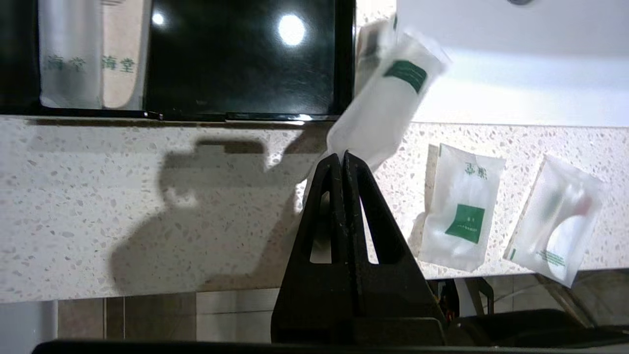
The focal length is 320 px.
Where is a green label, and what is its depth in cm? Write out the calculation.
Pixel: (466, 225)
Edge pixels: (461, 237), (471, 206)
Apparent size = √((471 − 461)² + (237 − 206)²) = 33 px
Physical size ≈ 2.6 cm
Depth = focal length × physical size / apparent size = 320 × 2.6 / 33 = 25.2 cm
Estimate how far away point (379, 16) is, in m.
0.254
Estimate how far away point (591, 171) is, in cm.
28.4
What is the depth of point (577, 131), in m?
0.282
